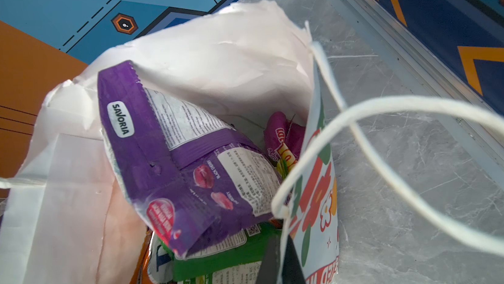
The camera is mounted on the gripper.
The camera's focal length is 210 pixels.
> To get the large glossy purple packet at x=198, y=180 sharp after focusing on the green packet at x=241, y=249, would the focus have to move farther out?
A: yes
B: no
B
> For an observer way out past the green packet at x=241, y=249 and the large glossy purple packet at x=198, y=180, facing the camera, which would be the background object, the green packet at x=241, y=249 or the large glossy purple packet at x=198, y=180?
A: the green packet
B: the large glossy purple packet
B
